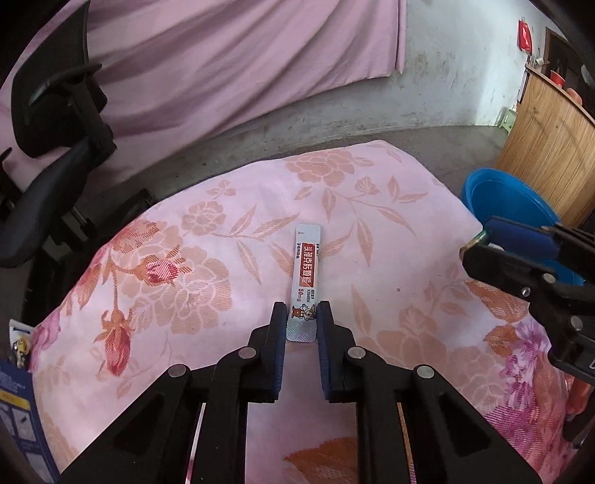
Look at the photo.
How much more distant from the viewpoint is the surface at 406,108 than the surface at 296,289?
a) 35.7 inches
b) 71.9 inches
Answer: a
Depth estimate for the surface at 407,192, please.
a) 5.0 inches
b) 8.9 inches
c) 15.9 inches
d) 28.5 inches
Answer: a
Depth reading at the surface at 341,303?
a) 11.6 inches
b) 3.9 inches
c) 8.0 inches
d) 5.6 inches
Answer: b
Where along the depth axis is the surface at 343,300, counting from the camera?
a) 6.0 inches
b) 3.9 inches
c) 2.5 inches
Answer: b
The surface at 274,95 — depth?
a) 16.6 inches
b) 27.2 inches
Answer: b
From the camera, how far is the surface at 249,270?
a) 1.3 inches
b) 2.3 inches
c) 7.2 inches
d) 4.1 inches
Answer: d
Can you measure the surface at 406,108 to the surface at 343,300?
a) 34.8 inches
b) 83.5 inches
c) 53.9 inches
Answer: c
